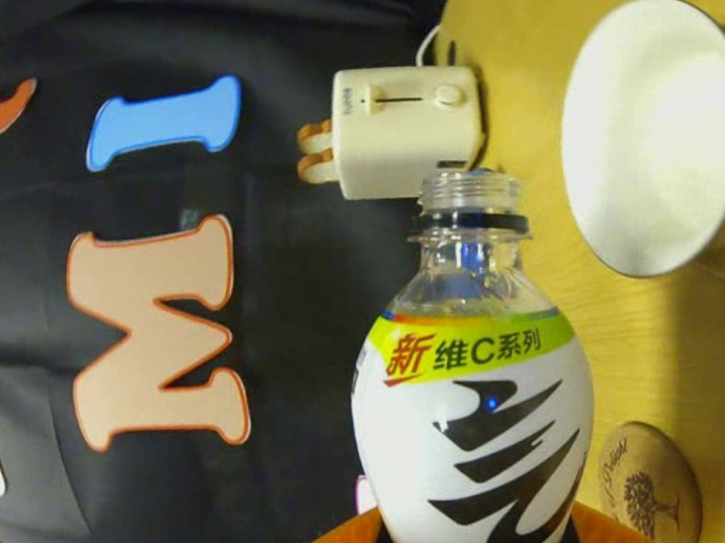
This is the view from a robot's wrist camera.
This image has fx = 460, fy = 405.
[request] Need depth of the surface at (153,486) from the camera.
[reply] about 564 mm
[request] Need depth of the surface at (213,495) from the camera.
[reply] about 560 mm
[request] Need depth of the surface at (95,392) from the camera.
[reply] about 597 mm
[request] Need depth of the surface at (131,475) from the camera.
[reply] about 569 mm
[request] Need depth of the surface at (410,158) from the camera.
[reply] about 392 mm
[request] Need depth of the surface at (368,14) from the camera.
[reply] about 659 mm
